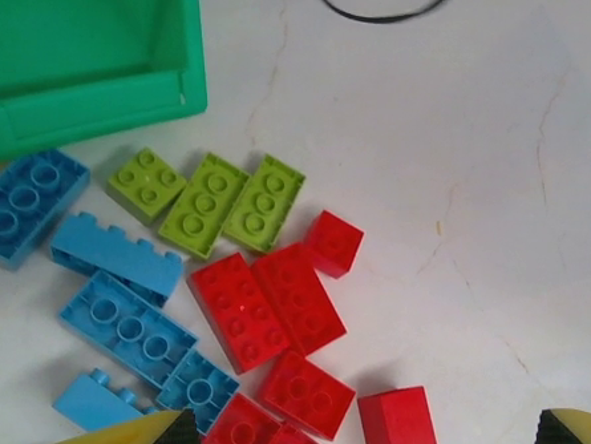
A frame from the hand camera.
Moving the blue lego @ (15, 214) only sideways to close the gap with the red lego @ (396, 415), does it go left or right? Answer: right
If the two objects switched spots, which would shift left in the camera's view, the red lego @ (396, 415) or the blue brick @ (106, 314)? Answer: the red lego
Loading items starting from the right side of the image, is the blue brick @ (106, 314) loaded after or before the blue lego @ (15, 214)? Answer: before
